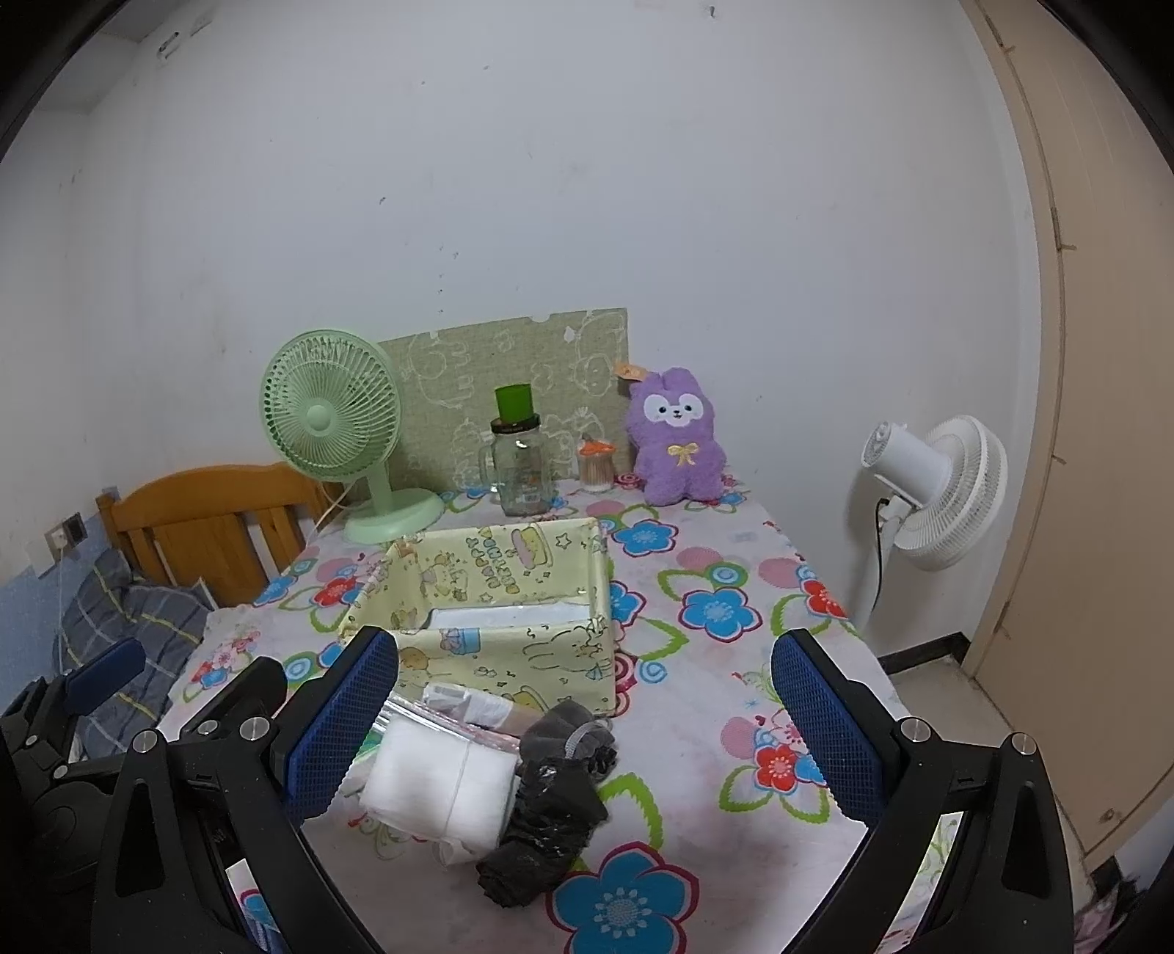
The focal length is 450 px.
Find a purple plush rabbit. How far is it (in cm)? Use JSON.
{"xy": [676, 441], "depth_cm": 64.1}
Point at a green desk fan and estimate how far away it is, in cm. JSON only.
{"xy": [338, 434], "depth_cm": 52.4}
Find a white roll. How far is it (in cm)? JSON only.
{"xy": [463, 705], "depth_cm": 28.3}
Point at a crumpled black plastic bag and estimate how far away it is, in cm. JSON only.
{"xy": [544, 830], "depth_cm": 20.8}
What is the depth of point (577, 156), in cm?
57.4
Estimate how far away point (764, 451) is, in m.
0.781
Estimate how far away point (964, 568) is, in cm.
92.0
